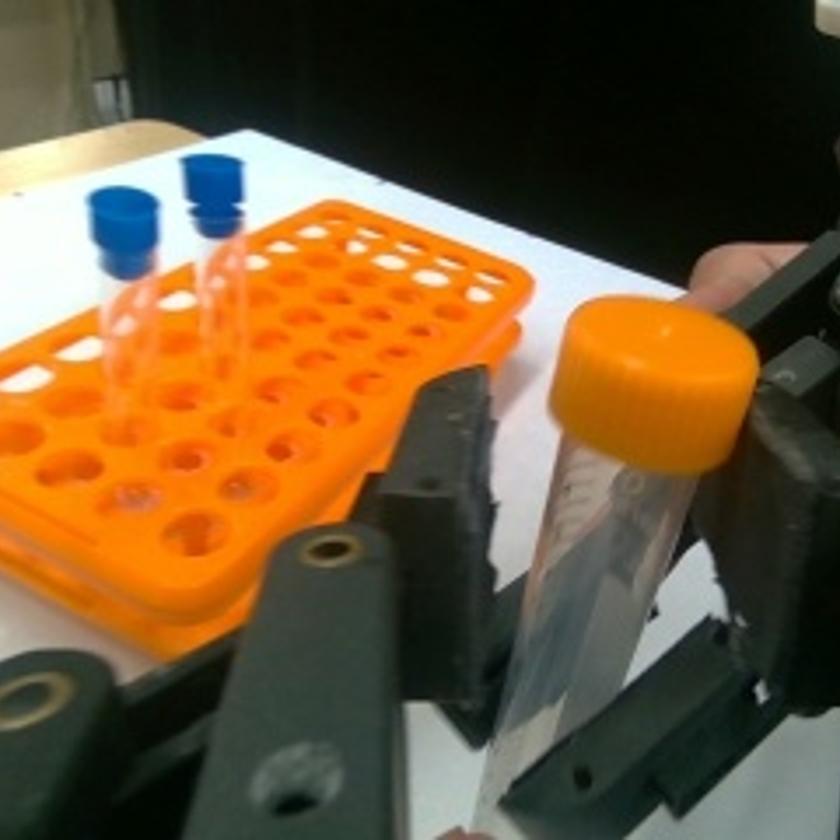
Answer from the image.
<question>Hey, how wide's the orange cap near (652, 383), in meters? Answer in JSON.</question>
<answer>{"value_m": 0.022}</answer>
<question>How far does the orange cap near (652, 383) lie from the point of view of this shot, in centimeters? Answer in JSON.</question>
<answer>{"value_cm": 8.0}</answer>
